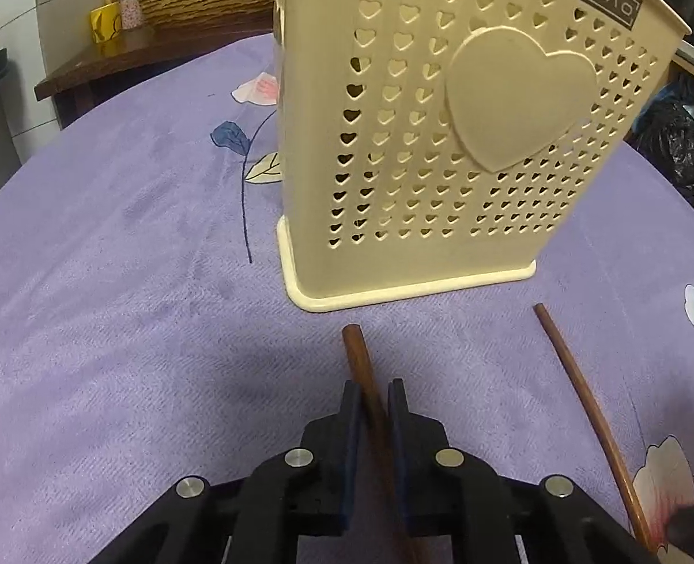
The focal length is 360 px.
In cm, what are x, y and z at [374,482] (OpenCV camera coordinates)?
(0.9, 6.9, 10.8)

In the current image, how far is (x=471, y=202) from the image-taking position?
119 mm

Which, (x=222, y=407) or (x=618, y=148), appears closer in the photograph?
(x=222, y=407)

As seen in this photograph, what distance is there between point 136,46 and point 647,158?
1035 millimetres

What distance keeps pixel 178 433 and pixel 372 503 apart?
7.3 cm

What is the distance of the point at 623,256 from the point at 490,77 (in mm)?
206

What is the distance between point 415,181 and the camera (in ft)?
0.351

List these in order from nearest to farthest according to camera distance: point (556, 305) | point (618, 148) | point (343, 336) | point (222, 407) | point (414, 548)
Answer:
point (414, 548) < point (222, 407) < point (343, 336) < point (556, 305) < point (618, 148)

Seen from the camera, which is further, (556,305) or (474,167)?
(556,305)

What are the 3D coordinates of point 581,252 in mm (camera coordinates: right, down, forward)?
(152, -22, 193)

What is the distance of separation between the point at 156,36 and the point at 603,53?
781 millimetres

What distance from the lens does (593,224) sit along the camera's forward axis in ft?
0.703

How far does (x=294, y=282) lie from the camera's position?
0.152m

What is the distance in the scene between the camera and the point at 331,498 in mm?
67

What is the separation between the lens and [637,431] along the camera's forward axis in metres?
0.120

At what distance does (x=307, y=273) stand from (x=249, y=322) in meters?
0.032

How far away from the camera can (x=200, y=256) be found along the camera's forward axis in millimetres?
160

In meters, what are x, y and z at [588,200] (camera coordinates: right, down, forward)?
(0.195, -0.070, 0.234)

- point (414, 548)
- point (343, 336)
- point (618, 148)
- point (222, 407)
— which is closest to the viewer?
point (414, 548)

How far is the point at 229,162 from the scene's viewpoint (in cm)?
20.7

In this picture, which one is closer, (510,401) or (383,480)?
(383,480)

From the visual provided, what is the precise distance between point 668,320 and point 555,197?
0.151 meters

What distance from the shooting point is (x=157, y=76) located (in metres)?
0.316
